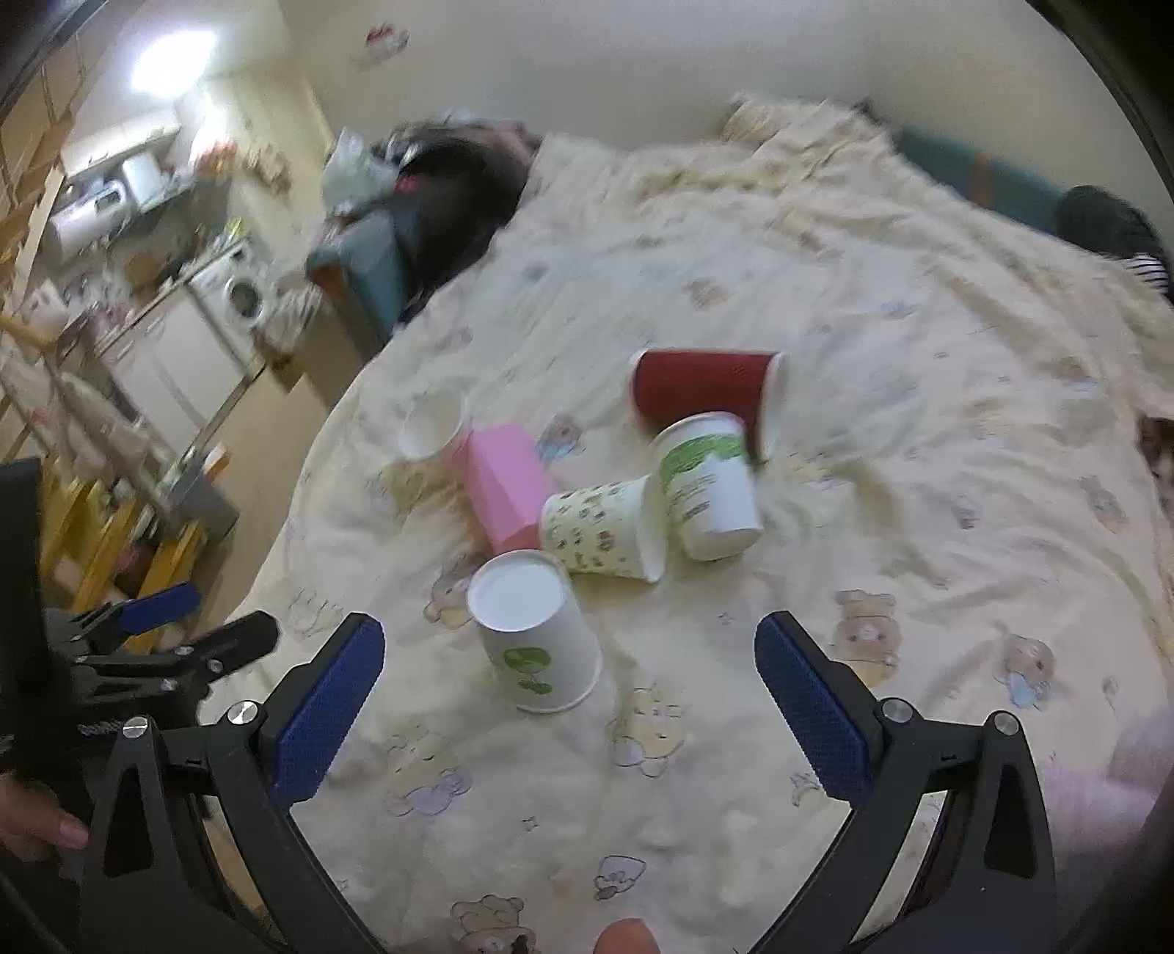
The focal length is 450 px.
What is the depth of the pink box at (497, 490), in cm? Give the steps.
Physical size ≈ 6.4 cm
Edges: (469, 502), (546, 472)
Apparent size = √((546 - 469)² + (502 - 472)²) = 83 px
Distance = focal length · physical size / apparent size = 450 · 6.4 / 83 = 34.7 cm
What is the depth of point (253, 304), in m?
2.22
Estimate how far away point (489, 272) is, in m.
0.63
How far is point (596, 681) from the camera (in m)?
0.26
